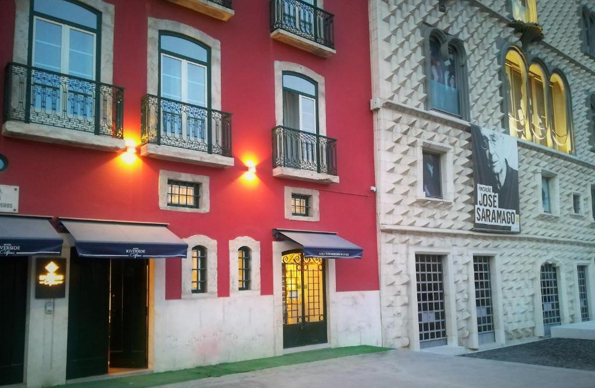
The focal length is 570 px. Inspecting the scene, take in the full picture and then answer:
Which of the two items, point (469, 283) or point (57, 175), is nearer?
point (57, 175)

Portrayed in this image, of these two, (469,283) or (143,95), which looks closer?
(143,95)

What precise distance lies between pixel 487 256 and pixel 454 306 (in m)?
3.14

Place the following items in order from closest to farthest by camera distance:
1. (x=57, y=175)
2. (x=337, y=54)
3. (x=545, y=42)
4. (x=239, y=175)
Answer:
(x=57, y=175) → (x=239, y=175) → (x=337, y=54) → (x=545, y=42)

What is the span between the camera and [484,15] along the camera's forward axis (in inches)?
794

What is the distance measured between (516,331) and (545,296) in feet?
9.84

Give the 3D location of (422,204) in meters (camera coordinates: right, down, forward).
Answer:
(3.70, 0.31, 16.70)

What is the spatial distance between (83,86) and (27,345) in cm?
464

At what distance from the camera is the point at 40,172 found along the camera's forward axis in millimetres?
9891

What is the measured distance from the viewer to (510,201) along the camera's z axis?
19.7 meters

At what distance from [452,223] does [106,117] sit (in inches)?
440

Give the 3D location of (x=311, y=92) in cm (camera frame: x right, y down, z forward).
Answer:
(37, -262, 1466)

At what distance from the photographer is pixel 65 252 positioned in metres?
10.1

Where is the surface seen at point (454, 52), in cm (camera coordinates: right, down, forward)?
(528, -478, 1906)

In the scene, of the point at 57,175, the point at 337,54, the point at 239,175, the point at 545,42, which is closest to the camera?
the point at 57,175

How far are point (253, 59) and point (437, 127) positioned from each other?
6849 mm

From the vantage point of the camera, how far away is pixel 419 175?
16547 millimetres

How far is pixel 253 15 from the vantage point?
13516 millimetres

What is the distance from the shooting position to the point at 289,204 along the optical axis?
44.7ft

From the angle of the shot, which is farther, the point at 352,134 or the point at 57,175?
the point at 352,134

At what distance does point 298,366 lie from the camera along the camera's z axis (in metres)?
11.7

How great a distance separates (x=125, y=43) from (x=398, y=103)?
7.96 metres

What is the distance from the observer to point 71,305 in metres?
10.3
